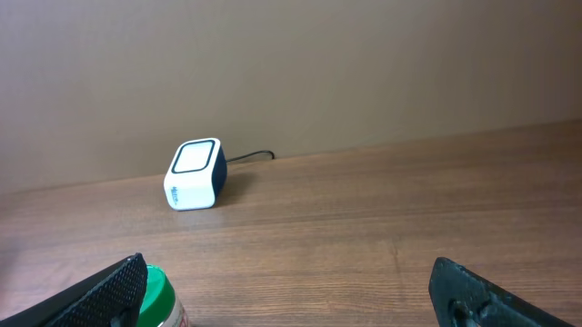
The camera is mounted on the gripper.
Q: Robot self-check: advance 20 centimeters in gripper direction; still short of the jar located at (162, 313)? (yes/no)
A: no
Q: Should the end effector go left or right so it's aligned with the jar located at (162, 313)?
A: left
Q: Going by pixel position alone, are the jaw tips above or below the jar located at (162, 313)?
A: above
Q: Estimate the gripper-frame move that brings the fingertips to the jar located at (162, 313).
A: left: 10.0 centimeters; down: 13.3 centimeters; forward: 8.7 centimeters
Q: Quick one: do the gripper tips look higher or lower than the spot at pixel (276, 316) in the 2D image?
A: higher
